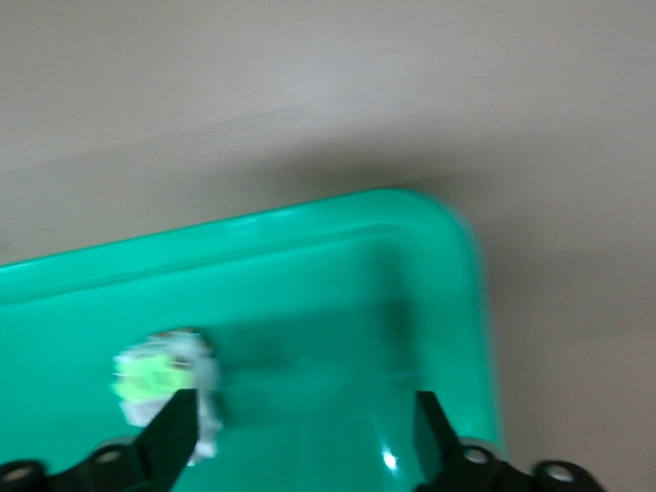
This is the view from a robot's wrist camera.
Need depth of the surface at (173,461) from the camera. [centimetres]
around 13.0 cm
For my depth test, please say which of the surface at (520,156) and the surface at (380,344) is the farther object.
the surface at (380,344)
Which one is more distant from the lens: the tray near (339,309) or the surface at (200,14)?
the tray near (339,309)
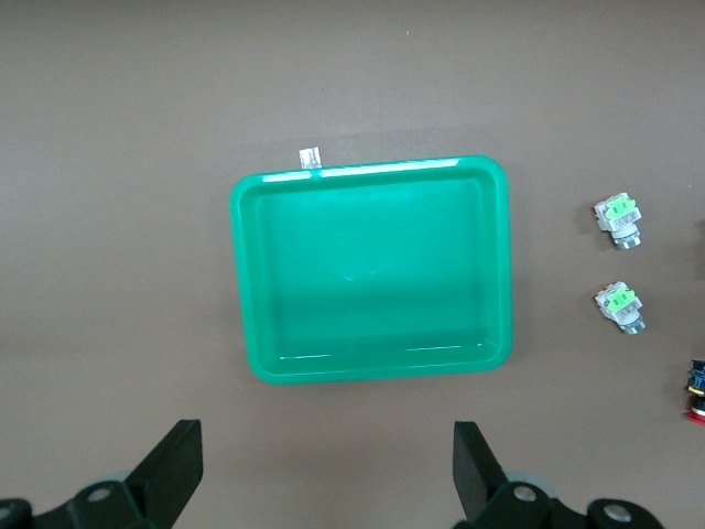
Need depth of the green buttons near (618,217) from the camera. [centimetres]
around 51.6 cm
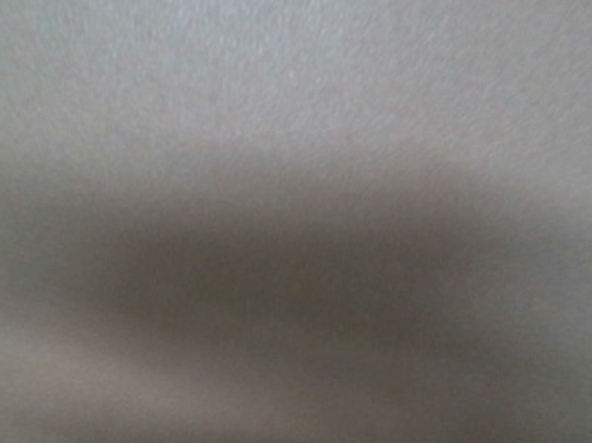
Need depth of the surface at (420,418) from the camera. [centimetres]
around 13.8 cm
